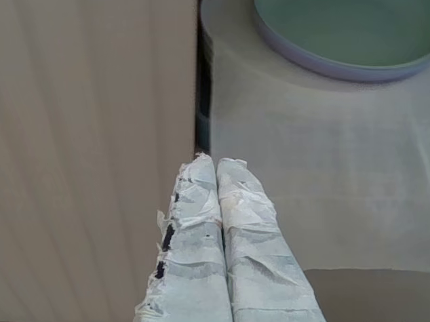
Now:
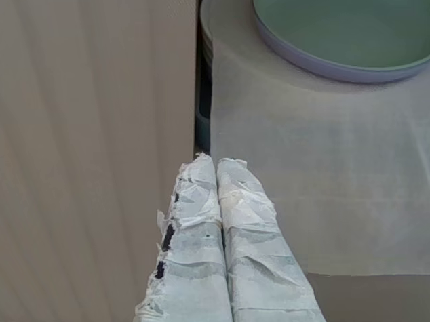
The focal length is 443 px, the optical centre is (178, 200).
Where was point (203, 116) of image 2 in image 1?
[204, 115]
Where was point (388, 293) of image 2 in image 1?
[388, 292]
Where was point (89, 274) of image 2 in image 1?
[89, 273]
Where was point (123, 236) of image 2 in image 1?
[123, 235]
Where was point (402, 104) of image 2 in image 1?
[403, 103]
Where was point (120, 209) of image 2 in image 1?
[120, 208]
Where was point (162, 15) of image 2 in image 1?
[162, 13]
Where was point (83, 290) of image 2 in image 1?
[83, 289]
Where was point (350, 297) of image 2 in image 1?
[350, 296]
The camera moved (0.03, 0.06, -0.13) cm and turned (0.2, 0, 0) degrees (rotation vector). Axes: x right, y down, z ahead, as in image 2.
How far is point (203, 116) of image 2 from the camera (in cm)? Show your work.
Match in image 1: (204, 115)
Lens distortion: small
Corrected for the turn = (204, 115) rotated by (-0.2, 0, 0) degrees = (204, 117)
Parallax in x = 204 - 203 = 1 px, too small to triangulate
Depth by eye ≈ 40.8 cm
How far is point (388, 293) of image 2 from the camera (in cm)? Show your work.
Match in image 1: (388, 292)
Lens distortion: small
Corrected for the turn = (388, 292) rotated by (-0.2, 0, 0) degrees = (388, 294)
Parallax in y = 294 - 293 = 1 px, too small to triangulate
Depth by eye ≈ 59.8 cm
